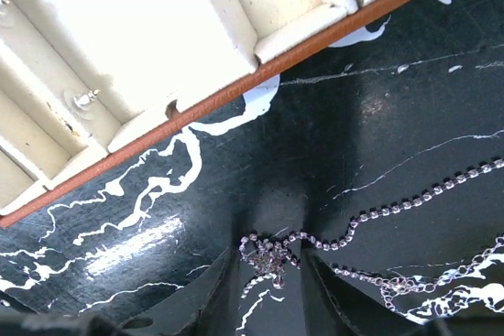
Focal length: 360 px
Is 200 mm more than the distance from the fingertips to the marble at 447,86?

yes

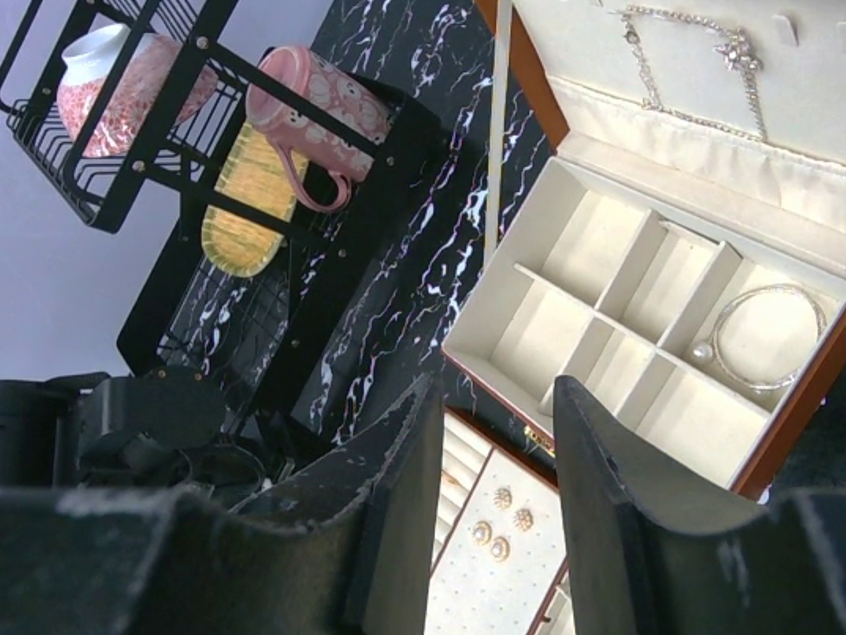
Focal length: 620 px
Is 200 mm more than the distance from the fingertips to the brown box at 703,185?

no

